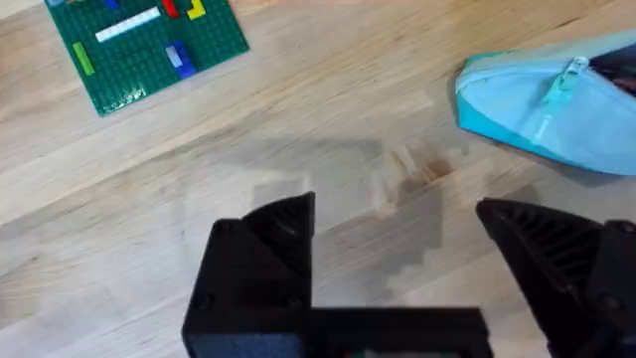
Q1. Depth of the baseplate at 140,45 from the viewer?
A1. 35.3cm

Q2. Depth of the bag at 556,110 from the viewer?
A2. 30.9cm

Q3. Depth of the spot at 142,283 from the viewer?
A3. 35.2cm

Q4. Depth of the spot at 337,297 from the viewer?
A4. 35.9cm

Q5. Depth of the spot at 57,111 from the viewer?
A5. 35.2cm

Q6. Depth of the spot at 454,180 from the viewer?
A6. 36.7cm

